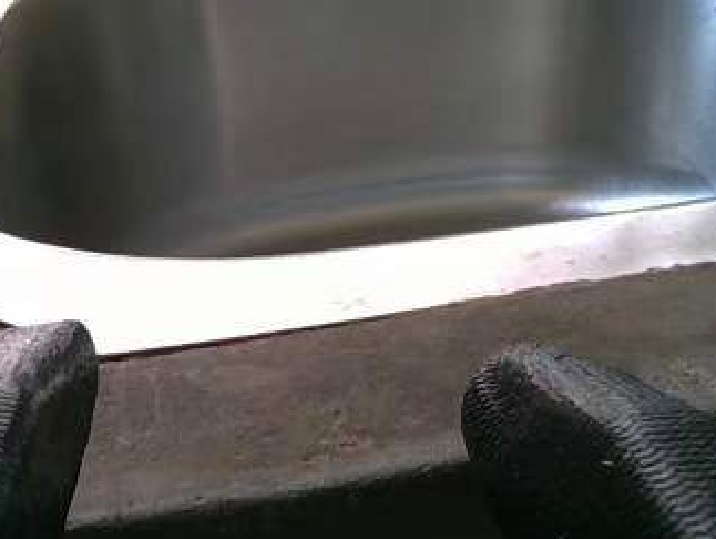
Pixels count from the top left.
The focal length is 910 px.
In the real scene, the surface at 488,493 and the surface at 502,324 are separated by 5 cm, point to point.
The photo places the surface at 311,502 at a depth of 12 cm.
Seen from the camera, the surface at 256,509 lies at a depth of 12 cm.
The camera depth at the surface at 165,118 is 54 cm.
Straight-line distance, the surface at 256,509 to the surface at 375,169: 52 cm.
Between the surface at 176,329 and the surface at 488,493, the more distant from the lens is the surface at 176,329.
